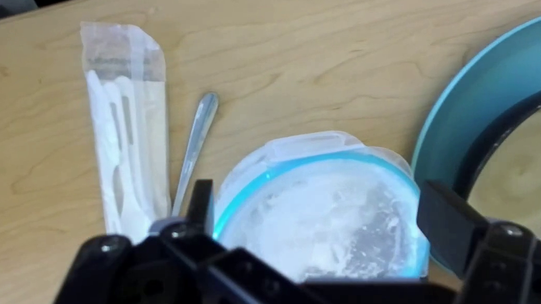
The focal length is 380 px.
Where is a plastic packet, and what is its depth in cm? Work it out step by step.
Location: (123, 54)
Edge pixels: (94, 133), (167, 128)
Size in pixels = √((167 - 94)² + (133 - 128)²) = 73 px
Real size ≈ 5.3 cm
Depth = focal length · real size / size in pixels = 380 · 5.3 / 73 = 27.6 cm
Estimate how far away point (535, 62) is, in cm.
33.1
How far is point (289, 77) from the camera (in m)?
0.297
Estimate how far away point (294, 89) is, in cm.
30.1
